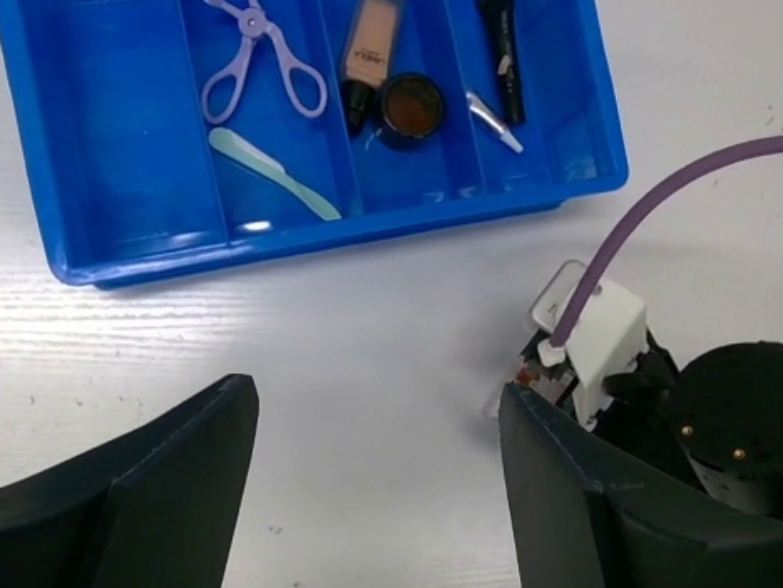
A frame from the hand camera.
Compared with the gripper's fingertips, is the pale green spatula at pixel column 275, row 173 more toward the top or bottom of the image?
top
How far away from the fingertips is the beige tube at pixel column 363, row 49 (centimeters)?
34.2 centimeters
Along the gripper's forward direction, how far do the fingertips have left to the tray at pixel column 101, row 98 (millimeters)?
292 millimeters
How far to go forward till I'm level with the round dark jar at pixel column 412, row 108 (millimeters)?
306 millimeters
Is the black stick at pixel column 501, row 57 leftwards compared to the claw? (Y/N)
N
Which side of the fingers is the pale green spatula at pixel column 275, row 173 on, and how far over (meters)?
left by 0.080 meters
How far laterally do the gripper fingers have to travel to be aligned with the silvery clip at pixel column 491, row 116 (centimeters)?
right by 6.9 centimeters
